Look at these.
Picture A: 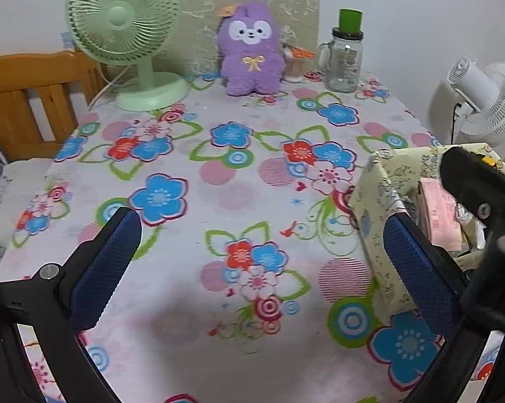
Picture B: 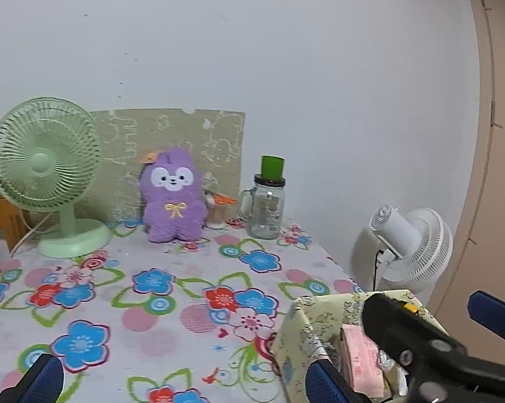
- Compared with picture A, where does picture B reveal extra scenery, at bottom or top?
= top
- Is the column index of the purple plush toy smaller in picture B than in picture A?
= yes
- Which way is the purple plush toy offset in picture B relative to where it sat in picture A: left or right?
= left
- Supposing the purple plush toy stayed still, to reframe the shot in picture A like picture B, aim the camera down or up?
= up
